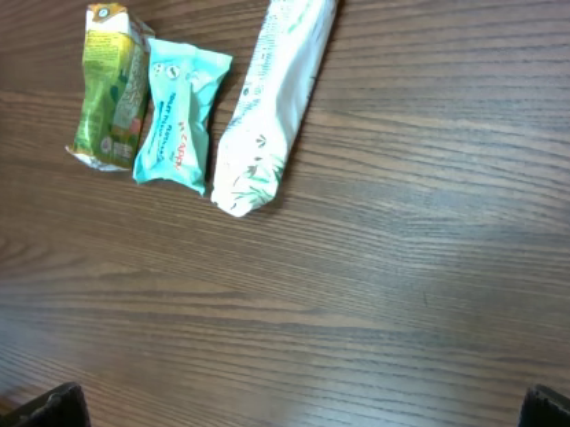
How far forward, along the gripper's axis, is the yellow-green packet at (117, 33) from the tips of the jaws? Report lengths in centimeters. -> 33
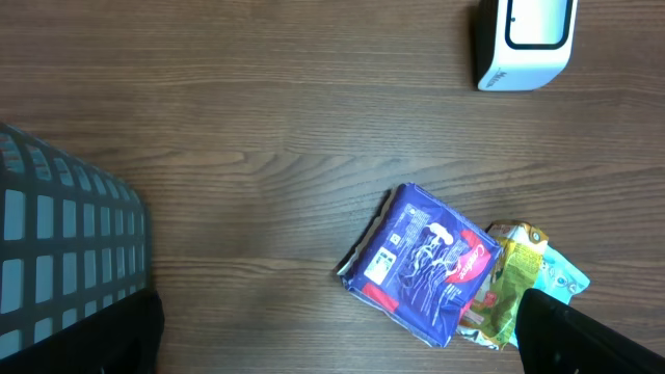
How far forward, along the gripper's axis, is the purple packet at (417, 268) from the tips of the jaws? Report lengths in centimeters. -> 20
